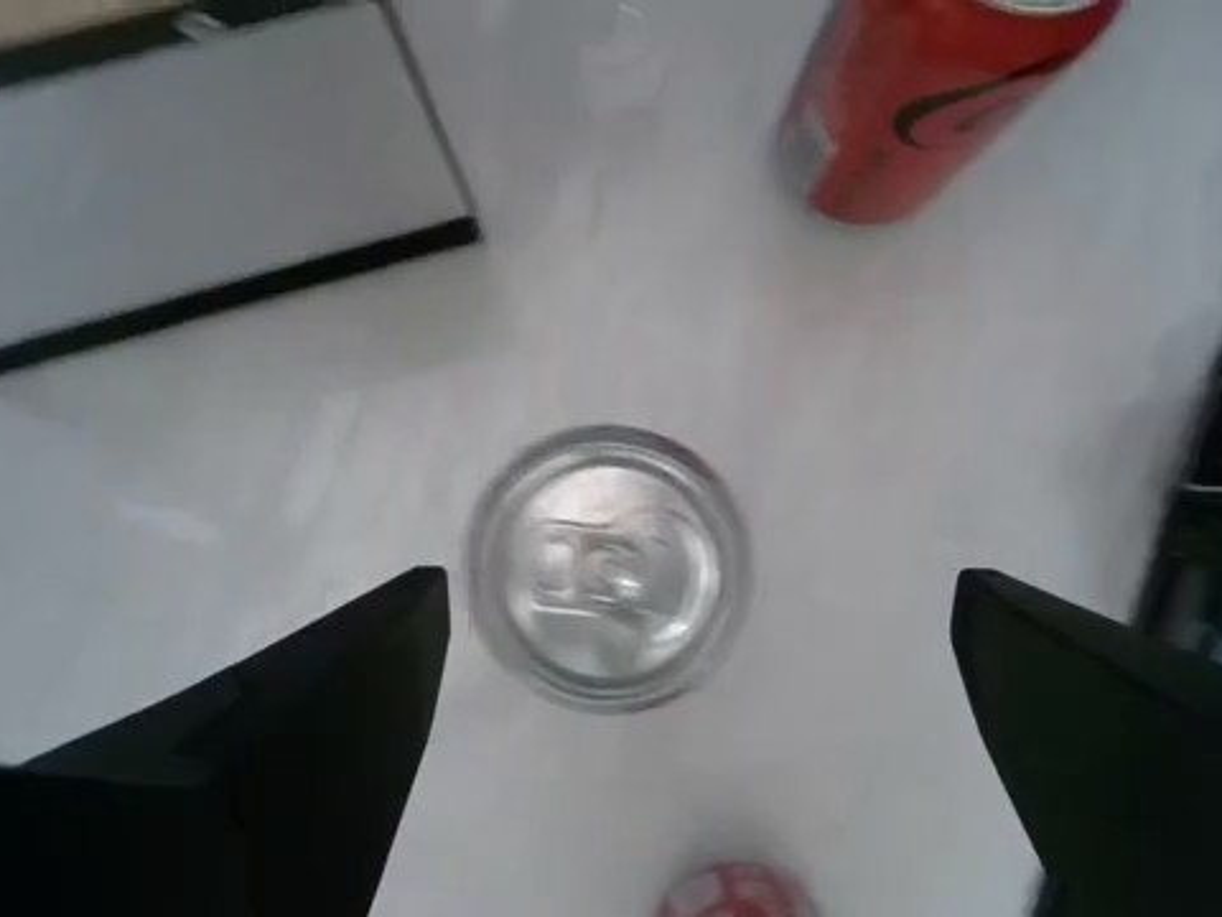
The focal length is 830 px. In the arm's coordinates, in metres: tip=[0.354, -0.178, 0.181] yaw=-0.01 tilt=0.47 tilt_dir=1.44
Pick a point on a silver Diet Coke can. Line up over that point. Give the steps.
Silver Diet Coke can: at (609, 564)
Where the gripper would land: (630, 595)
Gap right in the picture ≈ -0.004 m
Gap up in the picture ≈ 0.006 m
Picture right, in the arm's axes = (cos(yaw), sin(yaw)) = (cos(-0.01), sin(-0.01)) = (1.000, -0.010)
Picture up, in the arm's axes = (-sin(yaw), cos(yaw)) = (0.010, 1.000)
Move = gap right × picture right + gap up × picture up = -0.004 × (1.000, -0.010) + 0.006 × (0.010, 1.000) = (-0.004, 0.006) m
Target = tip + move = (0.354, -0.178) + (-0.004, 0.006) = (0.350, -0.172) m
Length of the move = √((-0.004)² + 0.006²) = 0.007 m
Lined up before moving (within 0.02 m)? 0.007 < 0.02, so yes
